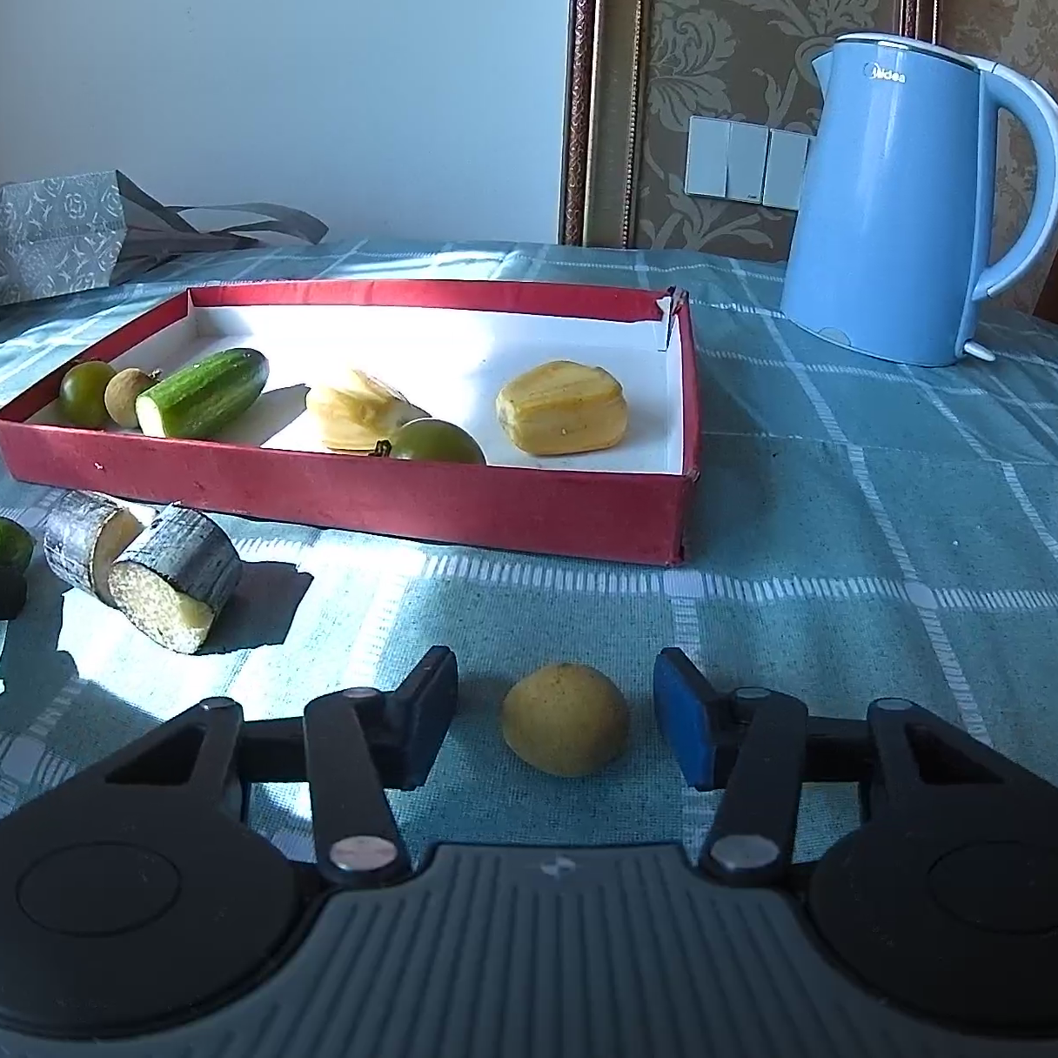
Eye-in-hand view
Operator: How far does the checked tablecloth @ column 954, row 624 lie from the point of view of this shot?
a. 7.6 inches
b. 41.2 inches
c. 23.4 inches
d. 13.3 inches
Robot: a
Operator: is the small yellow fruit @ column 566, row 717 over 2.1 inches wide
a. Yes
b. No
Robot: b
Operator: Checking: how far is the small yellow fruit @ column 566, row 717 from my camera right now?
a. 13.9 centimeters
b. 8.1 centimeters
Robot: a
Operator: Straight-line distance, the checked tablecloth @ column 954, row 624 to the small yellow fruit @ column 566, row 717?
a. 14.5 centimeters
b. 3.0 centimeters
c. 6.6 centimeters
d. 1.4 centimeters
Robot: a
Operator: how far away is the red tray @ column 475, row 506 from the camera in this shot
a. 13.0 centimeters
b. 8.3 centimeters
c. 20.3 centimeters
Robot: c
